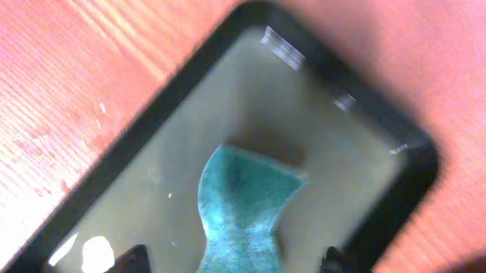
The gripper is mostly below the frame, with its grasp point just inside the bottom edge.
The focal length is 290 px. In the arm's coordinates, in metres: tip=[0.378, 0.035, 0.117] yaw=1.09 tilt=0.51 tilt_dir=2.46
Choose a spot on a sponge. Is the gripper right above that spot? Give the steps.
Sponge: at (248, 185)
Where the gripper would land: (217, 215)
Offset right in the image ≈ 0.021 m
Offset up in the image ≈ 0.021 m
Image right, in the arm's axes = (cos(yaw), sin(yaw)) = (cos(1.09), sin(1.09)) = (0.462, 0.887)
Image up, in the arm's axes = (-sin(yaw), cos(yaw)) = (-0.887, 0.462)
Move = offset right * image right + offset up * image up = 0.021 * (0.462, 0.887) + 0.021 * (-0.887, 0.462) = (-0.009, 0.028) m
Goal = tip + move = (0.378, 0.035) + (-0.009, 0.028) = (0.369, 0.063) m
Length of the move = sqrt((-0.009)^2 + 0.028^2) = 0.029 m
Lined up (within 0.02 m)? 0.029 >= 0.02, so no
